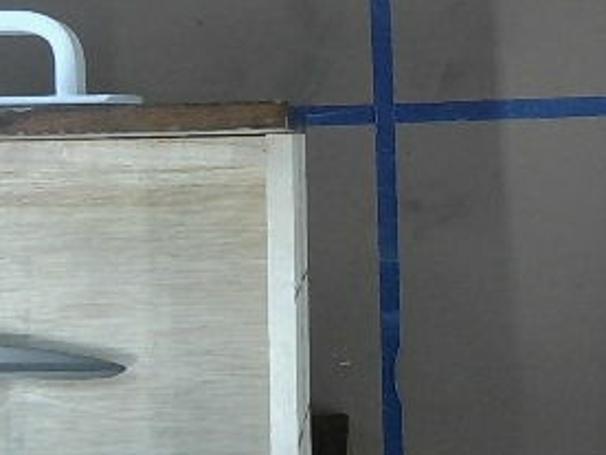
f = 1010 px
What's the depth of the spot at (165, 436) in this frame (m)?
0.414 metres.
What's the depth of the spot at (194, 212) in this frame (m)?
0.403 metres.
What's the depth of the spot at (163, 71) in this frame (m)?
0.509 metres.
